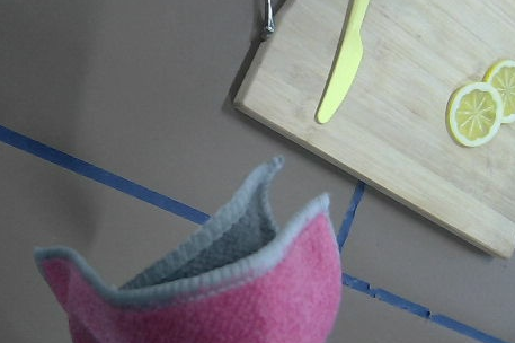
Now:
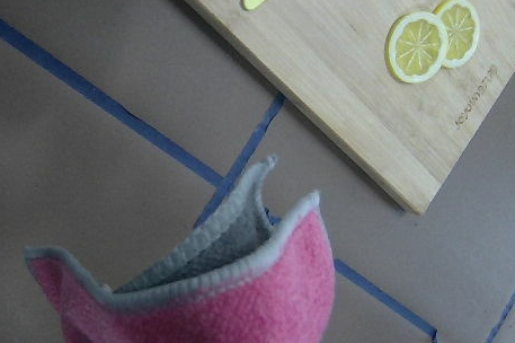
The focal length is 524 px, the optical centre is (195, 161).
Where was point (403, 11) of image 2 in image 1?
[456, 85]
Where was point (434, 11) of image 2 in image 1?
[484, 79]
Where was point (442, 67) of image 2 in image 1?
[501, 124]
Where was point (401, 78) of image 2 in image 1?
[466, 144]
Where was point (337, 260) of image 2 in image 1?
[438, 314]
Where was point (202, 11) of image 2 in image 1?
[284, 133]
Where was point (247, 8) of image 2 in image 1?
[321, 122]
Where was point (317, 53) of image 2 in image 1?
[387, 142]
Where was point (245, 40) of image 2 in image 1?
[324, 148]
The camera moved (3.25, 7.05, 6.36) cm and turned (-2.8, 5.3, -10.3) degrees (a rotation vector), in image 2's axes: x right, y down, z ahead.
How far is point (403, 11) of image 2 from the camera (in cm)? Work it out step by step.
In image 1: (456, 85)
Lens distortion: small
Corrected for the turn = (456, 85) rotated by (2.8, -5.3, 10.3) degrees = (411, 105)
Parallax in y = 105 - 11 = 94 px
Pixels from centre = 105 - 161 = -56 px
Depth = (focal length · move down - pixels from centre · move ahead) / parallax = (524 · 7.05 - (-56) · 6.36) / 94 = (3694.2 - (-356.16)) / 94 = 4050.36 / 94 = 43.1 cm
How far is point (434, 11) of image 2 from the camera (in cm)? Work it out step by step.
In image 1: (484, 79)
Lens distortion: small
Corrected for the turn = (484, 79) rotated by (2.8, -5.3, 10.3) degrees = (437, 104)
Parallax in y = 104 - 11 = 93 px
Pixels from centre = 104 - 161 = -57 px
Depth = (focal length · move down - pixels from centre · move ahead) / parallax = (524 · 7.05 - (-57) · 6.36) / 93 = (3694.2 - (-362.52)) / 93 = 4056.72 / 93 = 43.6 cm
